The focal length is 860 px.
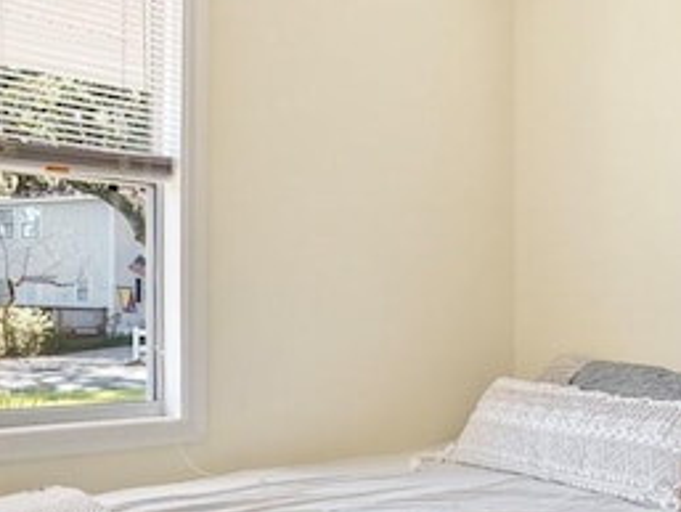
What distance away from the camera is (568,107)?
119 inches

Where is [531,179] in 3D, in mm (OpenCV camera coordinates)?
(711, -279, 3154)

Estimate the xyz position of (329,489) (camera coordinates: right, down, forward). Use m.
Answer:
(-0.02, 0.55, 1.99)

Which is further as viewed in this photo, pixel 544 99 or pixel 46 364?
pixel 544 99

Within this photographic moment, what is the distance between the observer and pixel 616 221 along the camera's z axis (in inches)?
111

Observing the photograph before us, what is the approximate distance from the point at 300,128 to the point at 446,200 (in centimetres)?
61

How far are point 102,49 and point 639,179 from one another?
164 cm

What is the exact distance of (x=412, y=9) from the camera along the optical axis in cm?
297

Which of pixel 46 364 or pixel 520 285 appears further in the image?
pixel 520 285

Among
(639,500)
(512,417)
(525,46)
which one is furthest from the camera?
(525,46)

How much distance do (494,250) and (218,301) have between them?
1.13m

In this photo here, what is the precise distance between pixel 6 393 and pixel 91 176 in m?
0.59

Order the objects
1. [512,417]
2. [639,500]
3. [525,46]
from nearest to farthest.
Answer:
[639,500], [512,417], [525,46]

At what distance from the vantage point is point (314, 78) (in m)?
2.72

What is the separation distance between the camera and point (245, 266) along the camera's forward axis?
2.54 meters

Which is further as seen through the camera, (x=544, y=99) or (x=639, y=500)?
(x=544, y=99)

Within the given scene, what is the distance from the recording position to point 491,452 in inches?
88.8

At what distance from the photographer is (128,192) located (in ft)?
8.16

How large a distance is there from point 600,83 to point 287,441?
159 cm

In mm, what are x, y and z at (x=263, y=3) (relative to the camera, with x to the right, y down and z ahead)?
(-201, -707, 2641)

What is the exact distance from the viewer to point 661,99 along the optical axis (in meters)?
2.72

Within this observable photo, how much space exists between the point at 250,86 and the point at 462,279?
982mm

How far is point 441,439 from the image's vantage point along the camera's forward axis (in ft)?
9.63
